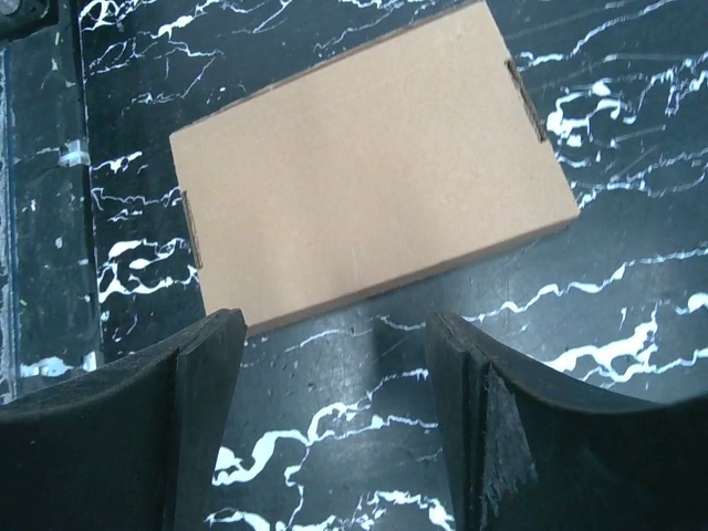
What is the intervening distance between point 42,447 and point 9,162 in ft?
1.25

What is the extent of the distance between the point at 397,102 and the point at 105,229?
0.725 feet

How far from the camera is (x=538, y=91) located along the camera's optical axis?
253 millimetres

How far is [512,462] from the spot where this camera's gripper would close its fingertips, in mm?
83

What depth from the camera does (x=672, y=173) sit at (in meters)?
0.23

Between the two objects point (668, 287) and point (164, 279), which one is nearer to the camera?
point (668, 287)

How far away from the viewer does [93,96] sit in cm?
32.9

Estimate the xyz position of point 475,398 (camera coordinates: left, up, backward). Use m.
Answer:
(-0.027, -0.029, -0.098)

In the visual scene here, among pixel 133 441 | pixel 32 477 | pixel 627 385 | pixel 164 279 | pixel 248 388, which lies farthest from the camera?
pixel 164 279

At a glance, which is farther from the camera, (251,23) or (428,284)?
(251,23)

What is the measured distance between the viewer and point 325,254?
0.23 metres

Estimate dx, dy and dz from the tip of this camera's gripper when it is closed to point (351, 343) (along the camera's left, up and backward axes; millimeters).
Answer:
(-6, -26, -105)

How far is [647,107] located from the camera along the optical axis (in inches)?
9.37

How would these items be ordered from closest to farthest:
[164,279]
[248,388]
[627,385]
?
1. [627,385]
2. [248,388]
3. [164,279]

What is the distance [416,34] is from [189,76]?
0.554ft

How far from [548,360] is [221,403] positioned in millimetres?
172

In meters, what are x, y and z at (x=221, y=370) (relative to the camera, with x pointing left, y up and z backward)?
(0.040, -0.030, -0.131)

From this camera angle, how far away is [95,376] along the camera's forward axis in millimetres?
87

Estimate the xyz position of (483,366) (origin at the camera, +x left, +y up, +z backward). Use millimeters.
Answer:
(-28, -21, -93)

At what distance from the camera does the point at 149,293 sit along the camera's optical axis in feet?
0.95

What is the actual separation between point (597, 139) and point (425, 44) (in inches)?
4.33

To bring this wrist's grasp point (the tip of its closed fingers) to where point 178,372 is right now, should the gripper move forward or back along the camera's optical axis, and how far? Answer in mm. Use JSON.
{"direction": "back", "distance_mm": 51}

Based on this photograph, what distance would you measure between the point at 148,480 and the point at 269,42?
295 millimetres

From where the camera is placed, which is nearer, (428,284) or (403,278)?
(403,278)

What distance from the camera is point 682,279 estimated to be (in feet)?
0.72

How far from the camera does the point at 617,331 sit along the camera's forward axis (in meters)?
0.22

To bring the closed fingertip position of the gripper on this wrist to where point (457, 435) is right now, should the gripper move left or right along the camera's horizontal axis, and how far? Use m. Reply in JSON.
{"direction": "right", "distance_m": 0.035}
